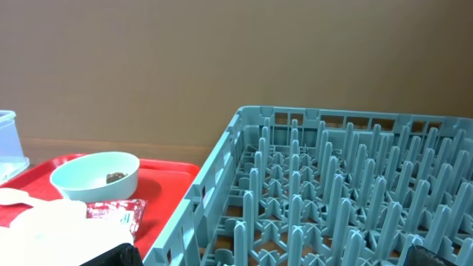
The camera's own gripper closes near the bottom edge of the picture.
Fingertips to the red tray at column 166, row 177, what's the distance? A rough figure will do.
441mm

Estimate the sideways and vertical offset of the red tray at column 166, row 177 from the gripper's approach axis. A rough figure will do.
left 187mm, then down 170mm

